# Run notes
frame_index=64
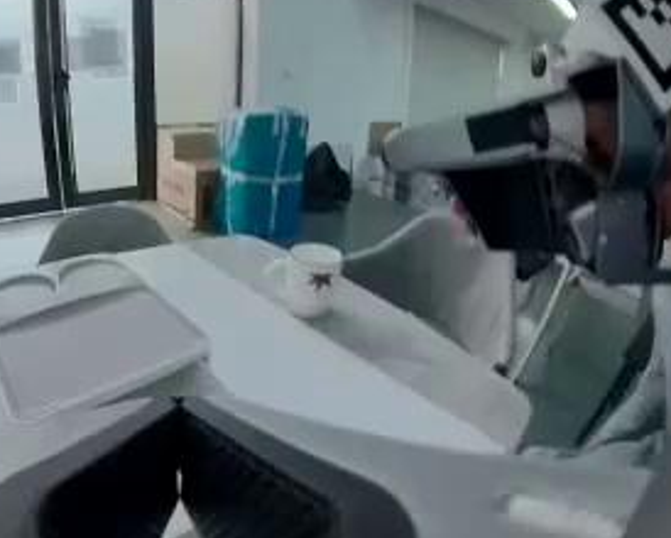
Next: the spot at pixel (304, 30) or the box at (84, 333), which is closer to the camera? The box at (84, 333).
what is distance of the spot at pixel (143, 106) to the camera 2.47 m.
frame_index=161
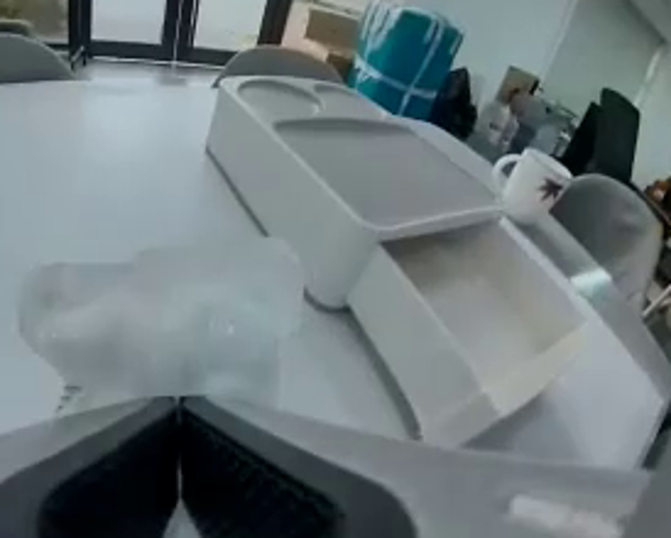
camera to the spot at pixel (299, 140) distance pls 0.30 m.
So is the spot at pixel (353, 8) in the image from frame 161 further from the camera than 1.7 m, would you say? Yes.
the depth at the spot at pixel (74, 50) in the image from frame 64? 1.92 m.
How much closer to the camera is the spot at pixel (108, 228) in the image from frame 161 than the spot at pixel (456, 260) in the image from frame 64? 0.70 m.
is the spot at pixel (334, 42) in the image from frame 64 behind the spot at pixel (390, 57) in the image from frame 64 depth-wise No.
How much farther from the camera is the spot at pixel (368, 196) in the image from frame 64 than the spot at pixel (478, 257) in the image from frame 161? 3.51 m.
